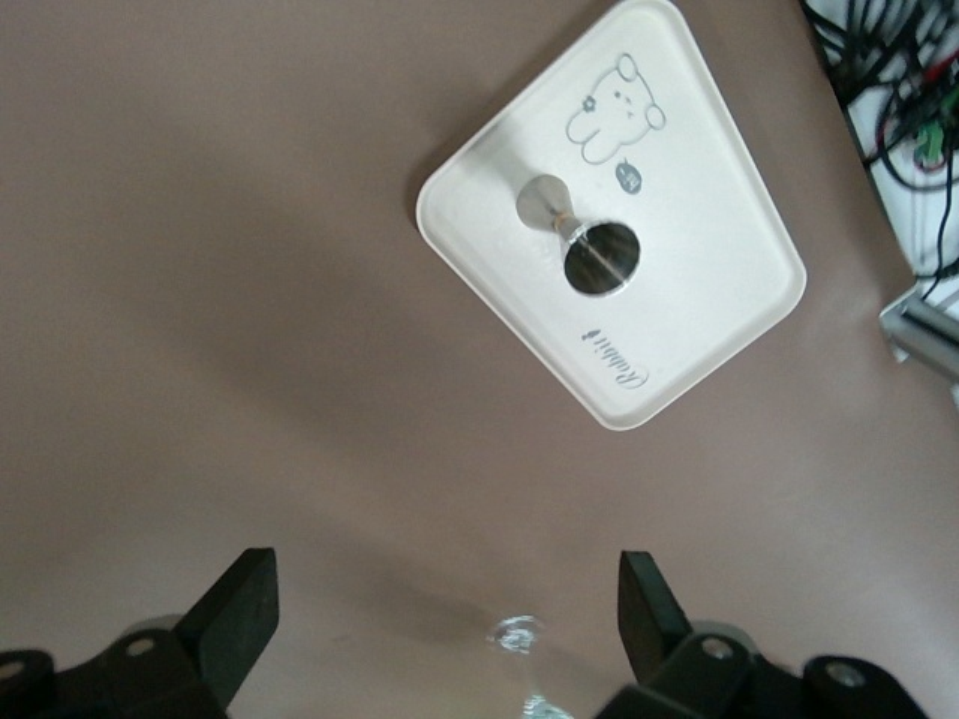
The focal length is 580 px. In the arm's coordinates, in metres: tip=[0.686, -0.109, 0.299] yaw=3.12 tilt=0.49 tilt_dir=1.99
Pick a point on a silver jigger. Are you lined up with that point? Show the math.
Silver jigger: at (601, 250)
Spot straight below the gripper: (375, 247)
Gap right in the image: about 0.125 m
Gap up in the image: about 0.024 m
Image right, in the arm's axes = (cos(yaw), sin(yaw)) = (cos(3.12), sin(3.12)) = (-1.000, 0.022)
Image up, in the arm's axes = (-sin(yaw), cos(yaw)) = (-0.022, -1.000)
Move = gap right * image right + gap up * image up = 0.125 * (-1.000, 0.022) + 0.024 * (-0.022, -1.000) = (-0.126, -0.021) m
New position = tip + move = (0.686, -0.109) + (-0.126, -0.021) = (0.560, -0.130) m
Distance to move = sqrt((-0.126)^2 + (-0.021)^2) = 0.128 m
Lined up (within 0.02 m)? 0.128 >= 0.02, so no
